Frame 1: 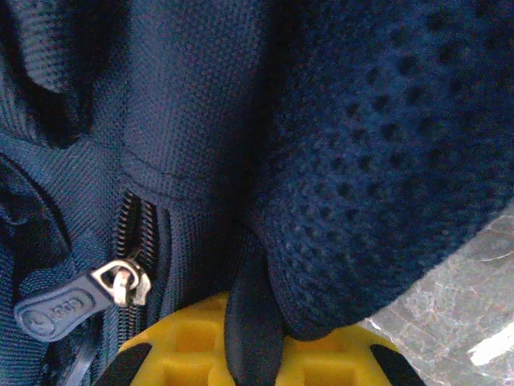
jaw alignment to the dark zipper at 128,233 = 3.5 cm left, 2.6 cm up
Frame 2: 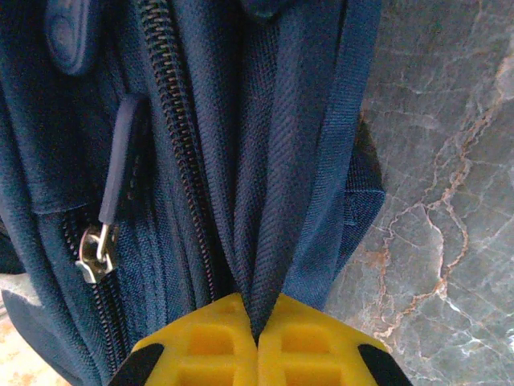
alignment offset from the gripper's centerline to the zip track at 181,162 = 2.0 cm left, 4.5 cm up
